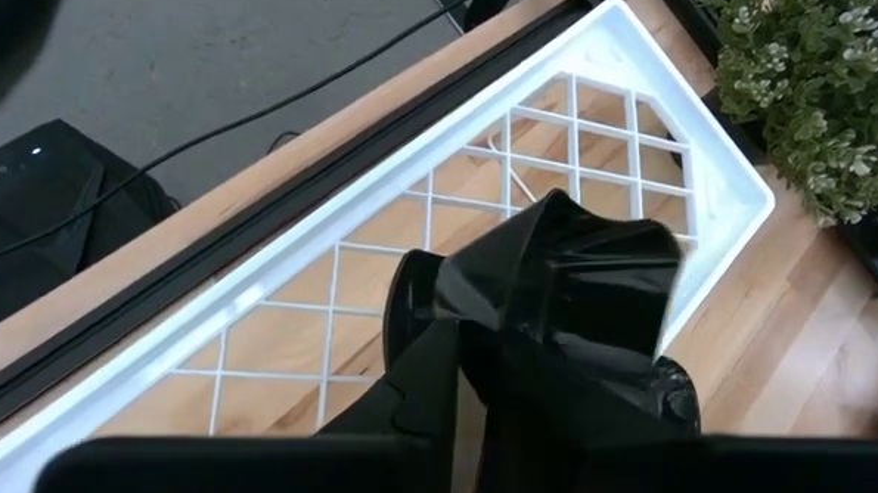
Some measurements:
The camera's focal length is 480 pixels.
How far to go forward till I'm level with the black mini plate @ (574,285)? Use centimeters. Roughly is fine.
1 cm ahead.
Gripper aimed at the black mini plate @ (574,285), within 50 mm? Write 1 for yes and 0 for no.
1
